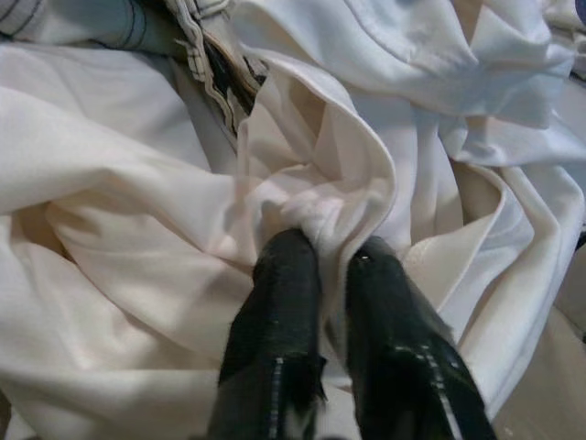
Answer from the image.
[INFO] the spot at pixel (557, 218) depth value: 5.5 inches
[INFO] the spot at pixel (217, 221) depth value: 4.6 inches
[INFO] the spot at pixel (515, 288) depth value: 4.9 inches
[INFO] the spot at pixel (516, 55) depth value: 4.3 inches
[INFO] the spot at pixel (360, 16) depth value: 3.8 inches
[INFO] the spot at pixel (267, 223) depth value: 3.7 inches
